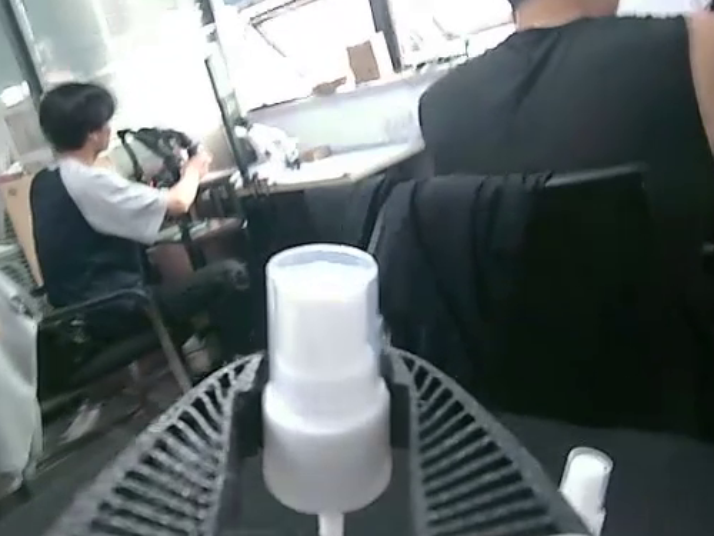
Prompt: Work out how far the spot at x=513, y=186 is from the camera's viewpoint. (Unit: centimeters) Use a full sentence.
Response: The spot at x=513, y=186 is at a depth of 66.2 cm.

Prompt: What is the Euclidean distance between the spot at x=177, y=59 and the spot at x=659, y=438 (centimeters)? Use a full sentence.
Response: The segment joining the spot at x=177, y=59 and the spot at x=659, y=438 has a length of 335.2 cm.

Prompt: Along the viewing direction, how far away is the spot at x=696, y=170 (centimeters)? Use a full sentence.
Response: From the lens, the spot at x=696, y=170 is about 67.5 cm away.

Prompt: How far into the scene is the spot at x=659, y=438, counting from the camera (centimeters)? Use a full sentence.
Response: The z-distance from the camera to the spot at x=659, y=438 is 48.3 cm.

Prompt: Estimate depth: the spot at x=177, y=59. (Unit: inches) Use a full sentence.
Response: The distance between the lens and the spot at x=177, y=59 is 133.2 in.

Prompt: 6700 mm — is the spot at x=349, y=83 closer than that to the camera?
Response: yes

